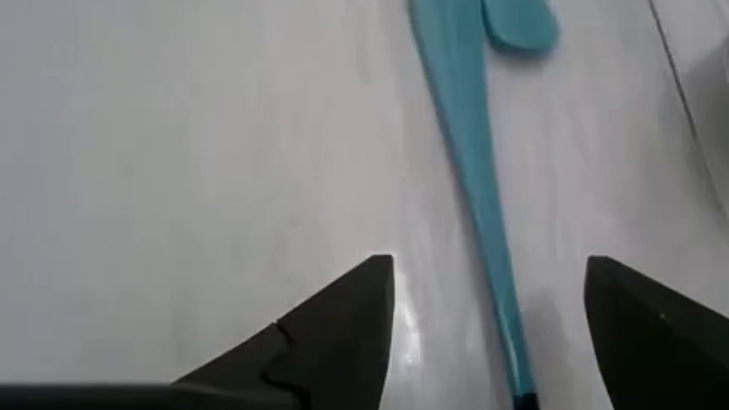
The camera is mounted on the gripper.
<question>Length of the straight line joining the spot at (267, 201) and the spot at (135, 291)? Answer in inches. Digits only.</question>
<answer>1.2</answer>
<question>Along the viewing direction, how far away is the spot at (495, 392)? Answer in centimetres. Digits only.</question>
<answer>11.6</answer>
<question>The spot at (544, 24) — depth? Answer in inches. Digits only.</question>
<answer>5.9</answer>
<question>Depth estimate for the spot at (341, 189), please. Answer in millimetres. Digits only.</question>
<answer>129</answer>
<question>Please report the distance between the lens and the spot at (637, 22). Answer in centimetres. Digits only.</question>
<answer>15.9</answer>
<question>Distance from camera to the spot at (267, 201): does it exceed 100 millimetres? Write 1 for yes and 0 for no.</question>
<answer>1</answer>
